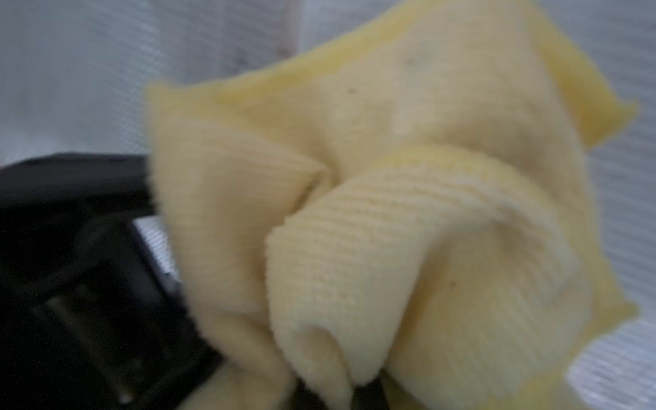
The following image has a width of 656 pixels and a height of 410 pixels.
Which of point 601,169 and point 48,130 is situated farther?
point 48,130

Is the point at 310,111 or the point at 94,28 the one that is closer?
the point at 310,111

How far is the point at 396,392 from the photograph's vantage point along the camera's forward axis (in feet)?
0.235

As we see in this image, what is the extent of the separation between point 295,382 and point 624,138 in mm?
102

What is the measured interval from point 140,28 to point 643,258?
17.6cm

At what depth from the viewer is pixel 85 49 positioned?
0.114 m

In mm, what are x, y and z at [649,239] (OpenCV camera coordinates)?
(89, 9, 78)

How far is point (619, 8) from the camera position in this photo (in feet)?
0.201

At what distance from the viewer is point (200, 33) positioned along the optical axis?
0.096m

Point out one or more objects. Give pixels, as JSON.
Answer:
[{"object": "crumpled yellow cloth", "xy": [393, 185]}]

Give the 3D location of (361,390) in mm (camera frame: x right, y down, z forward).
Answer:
(8, 41, 71)

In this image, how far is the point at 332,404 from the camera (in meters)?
0.071

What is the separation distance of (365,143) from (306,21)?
4.9 cm

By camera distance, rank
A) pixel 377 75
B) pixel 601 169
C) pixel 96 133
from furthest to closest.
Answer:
pixel 96 133 → pixel 601 169 → pixel 377 75

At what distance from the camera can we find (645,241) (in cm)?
7.8

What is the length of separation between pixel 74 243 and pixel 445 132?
81 millimetres

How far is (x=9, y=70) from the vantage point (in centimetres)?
13.3

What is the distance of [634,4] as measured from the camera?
60 millimetres
